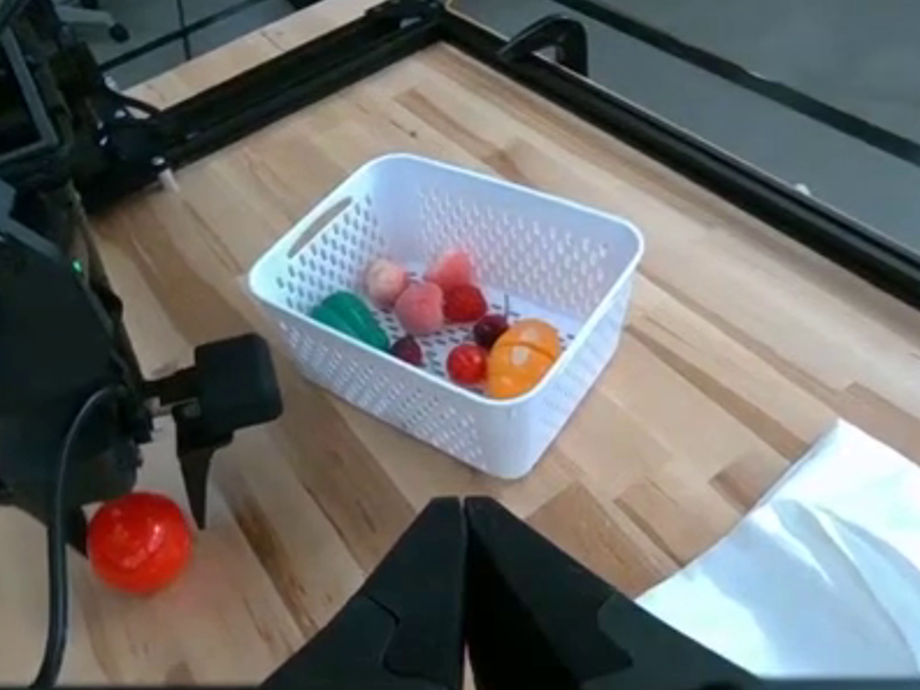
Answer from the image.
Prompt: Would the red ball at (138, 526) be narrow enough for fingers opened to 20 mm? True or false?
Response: false

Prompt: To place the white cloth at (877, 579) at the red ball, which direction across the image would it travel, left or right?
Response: left

